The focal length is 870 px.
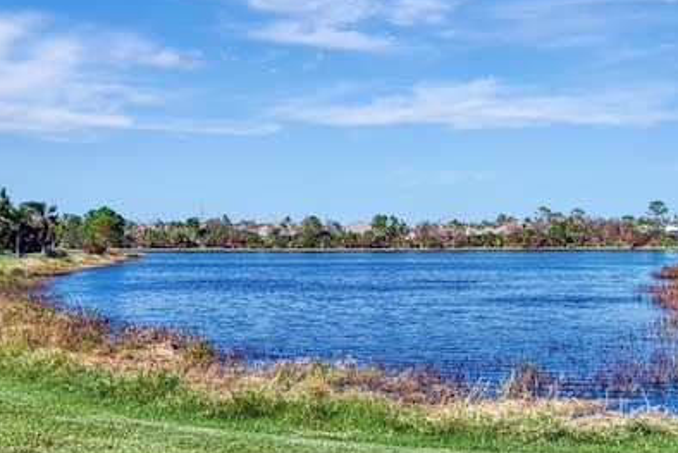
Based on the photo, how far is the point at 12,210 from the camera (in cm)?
6470

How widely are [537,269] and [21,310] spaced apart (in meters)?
48.3

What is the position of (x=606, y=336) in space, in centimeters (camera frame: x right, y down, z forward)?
(890, 367, 2814)

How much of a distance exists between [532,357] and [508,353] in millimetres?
908

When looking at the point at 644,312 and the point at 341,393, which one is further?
the point at 644,312

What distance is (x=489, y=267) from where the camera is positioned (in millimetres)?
73445

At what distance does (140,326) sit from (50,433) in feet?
69.6

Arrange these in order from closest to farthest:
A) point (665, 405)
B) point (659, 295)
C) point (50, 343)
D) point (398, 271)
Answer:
1. point (665, 405)
2. point (50, 343)
3. point (659, 295)
4. point (398, 271)

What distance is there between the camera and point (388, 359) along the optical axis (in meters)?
24.2

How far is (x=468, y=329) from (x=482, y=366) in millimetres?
7424

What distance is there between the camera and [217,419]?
579 inches

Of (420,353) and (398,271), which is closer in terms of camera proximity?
(420,353)

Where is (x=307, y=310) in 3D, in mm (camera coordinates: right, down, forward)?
(-1357, 3667, 37755)

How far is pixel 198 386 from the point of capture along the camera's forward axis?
55.8 feet

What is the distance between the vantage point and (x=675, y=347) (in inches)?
988

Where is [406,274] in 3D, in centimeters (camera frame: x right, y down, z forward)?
(508, 360, 6427)

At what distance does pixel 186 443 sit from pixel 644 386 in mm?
12566

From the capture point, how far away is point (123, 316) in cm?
3687

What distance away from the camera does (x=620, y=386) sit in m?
19.4

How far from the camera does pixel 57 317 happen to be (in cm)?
2920

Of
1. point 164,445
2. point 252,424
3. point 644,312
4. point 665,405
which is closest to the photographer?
point 164,445

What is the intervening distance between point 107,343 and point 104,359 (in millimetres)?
3488

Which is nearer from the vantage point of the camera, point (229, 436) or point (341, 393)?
point (229, 436)
